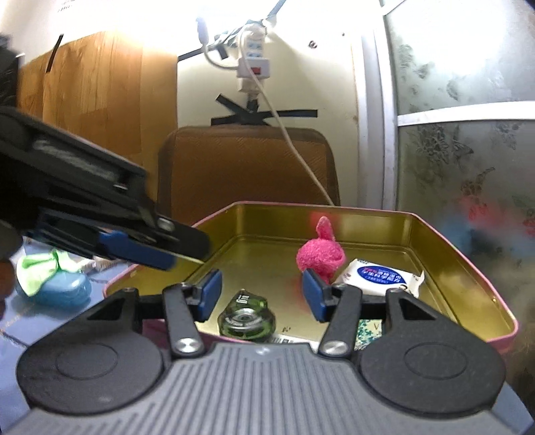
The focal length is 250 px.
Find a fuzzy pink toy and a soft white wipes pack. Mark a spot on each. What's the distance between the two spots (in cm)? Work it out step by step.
Fuzzy pink toy: at (319, 256), depth: about 26.7 cm
Soft white wipes pack: at (378, 274), depth: about 26.5 cm
Offset across the image: about 7.7 cm
Depth offset = 26.7 - 26.5 = 0.2 cm
Straight-line distance = sqrt(offset across the image^2 + depth offset^2) = sqrt(7.7^2 + 0.2^2) = 7.7 cm
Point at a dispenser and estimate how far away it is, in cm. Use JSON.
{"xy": [246, 318], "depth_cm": 17.0}
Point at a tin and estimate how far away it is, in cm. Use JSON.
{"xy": [435, 234], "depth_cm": 25.3}
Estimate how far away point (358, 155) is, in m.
0.529
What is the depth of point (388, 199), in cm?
49.0
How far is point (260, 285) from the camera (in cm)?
29.4
